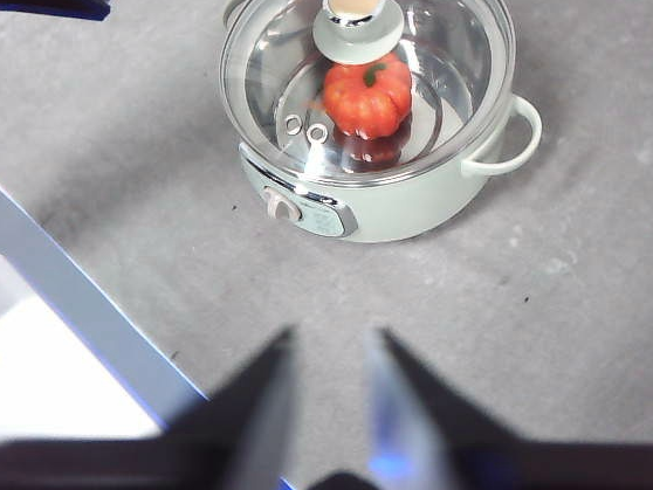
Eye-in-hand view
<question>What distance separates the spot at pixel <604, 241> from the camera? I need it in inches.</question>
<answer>18.9 inches</answer>
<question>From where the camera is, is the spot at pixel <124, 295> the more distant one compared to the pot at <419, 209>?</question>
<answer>yes</answer>
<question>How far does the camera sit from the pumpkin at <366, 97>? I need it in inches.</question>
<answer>17.9 inches</answer>
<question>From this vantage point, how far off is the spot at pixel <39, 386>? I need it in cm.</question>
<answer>50.8 centimeters</answer>
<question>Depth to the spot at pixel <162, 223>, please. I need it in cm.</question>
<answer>56.0 centimeters</answer>
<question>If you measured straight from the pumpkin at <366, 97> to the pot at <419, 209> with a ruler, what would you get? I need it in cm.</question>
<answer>10.9 centimeters</answer>
